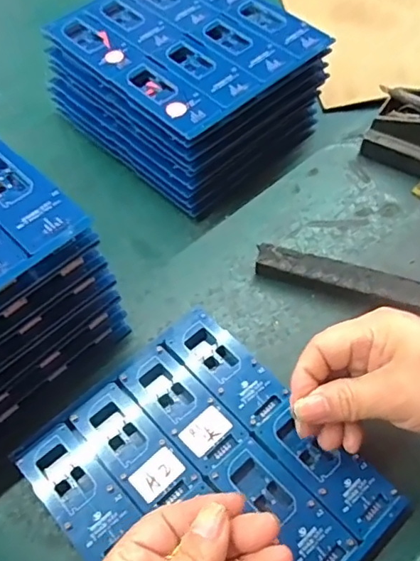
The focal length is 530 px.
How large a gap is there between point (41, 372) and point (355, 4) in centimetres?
51.8

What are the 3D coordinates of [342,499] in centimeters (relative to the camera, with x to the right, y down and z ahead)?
(8.1, 13.5, 31.2)

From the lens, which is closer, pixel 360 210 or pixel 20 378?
pixel 20 378

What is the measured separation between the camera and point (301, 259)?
1.337 feet

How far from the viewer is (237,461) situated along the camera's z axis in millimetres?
326

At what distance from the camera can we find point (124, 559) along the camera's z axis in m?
0.25

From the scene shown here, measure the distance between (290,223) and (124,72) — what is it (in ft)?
0.59

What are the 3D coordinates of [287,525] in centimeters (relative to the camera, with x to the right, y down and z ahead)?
(4.7, 14.7, 30.3)

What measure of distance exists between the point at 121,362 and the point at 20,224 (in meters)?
0.12

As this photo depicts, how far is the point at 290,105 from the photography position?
0.47 m

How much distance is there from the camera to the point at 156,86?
17.07 inches

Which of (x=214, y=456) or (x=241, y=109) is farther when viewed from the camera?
(x=241, y=109)

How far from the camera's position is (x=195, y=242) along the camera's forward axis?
44.1 cm

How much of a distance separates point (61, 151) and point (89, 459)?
292 mm

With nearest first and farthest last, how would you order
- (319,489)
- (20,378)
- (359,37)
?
(319,489)
(20,378)
(359,37)

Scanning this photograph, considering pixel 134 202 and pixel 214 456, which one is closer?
pixel 214 456

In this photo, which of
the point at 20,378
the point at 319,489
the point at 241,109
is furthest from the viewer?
the point at 241,109

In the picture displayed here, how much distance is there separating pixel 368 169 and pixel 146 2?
246 mm

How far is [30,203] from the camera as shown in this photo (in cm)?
31.4

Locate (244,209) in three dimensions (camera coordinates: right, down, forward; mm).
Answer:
(31, -58, 458)

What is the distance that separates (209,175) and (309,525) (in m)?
0.27

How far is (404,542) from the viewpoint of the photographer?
0.31 m

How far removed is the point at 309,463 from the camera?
0.33m
